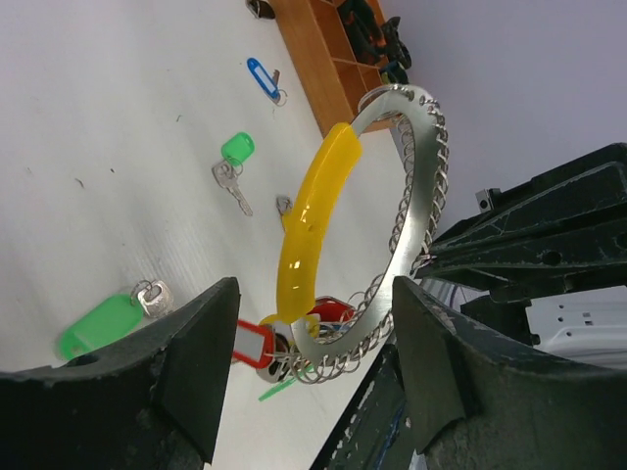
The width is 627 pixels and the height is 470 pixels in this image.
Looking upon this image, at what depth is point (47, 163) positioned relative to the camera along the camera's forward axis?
0.213m

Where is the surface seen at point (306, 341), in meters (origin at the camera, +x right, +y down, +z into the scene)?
(-0.006, 0.048, 0.172)

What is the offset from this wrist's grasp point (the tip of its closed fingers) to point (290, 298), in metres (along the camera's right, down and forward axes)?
(-0.009, 0.005, -0.002)

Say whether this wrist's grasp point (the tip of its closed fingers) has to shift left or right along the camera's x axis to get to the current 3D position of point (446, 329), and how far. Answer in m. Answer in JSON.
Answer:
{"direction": "right", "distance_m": 0.033}

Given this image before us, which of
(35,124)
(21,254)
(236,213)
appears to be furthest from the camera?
(236,213)

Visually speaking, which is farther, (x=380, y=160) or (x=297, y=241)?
(x=380, y=160)

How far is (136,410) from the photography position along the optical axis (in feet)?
0.221

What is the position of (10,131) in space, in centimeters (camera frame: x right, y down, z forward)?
(-16.5, -5.5, 20.2)

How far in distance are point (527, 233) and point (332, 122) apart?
0.326 metres

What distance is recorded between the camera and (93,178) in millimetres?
232

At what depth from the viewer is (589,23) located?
0.608 meters

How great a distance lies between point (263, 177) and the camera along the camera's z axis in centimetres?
37.1

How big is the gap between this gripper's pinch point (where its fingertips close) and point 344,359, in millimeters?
57

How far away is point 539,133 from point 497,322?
40.7 cm

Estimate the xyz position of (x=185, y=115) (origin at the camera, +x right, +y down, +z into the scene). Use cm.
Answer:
(-10.9, -9.7, 30.9)

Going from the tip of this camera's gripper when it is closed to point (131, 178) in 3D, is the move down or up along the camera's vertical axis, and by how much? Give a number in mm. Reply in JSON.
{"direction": "up", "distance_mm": 56}

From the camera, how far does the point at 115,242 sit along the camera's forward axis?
232 millimetres

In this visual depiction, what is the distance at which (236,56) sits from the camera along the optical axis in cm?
38.8

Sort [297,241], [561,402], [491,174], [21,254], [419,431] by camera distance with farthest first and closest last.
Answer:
[491,174], [21,254], [297,241], [419,431], [561,402]

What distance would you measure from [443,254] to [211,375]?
0.485ft

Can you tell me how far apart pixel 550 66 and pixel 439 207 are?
2.054 feet

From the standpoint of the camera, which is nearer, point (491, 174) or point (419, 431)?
point (419, 431)

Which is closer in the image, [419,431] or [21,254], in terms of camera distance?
[419,431]

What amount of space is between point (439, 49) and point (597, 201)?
626 mm

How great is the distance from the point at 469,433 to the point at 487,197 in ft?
0.719

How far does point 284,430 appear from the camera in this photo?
0.304 m

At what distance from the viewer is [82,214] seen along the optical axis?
8.69 inches
